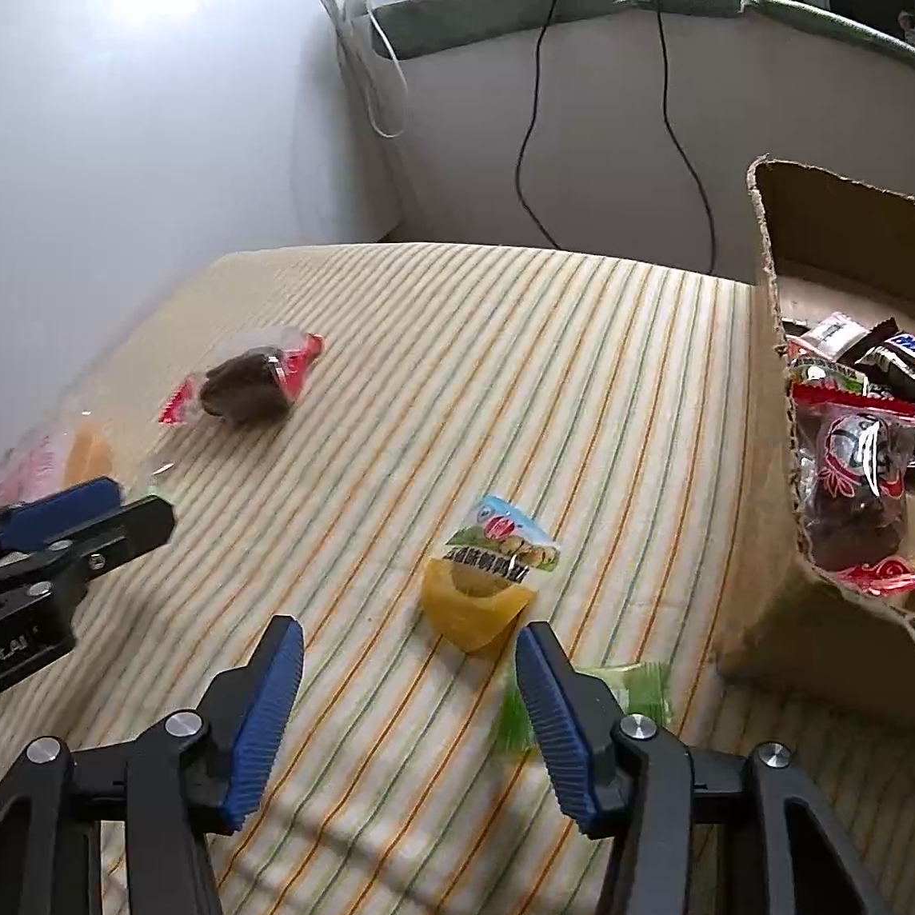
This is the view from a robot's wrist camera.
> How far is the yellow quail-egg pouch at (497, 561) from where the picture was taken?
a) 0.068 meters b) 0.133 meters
b
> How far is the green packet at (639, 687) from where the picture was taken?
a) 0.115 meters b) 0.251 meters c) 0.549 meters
a
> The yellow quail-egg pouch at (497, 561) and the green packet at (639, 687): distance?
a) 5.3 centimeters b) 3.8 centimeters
a
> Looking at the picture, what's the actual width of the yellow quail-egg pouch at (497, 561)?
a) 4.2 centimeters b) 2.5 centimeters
a
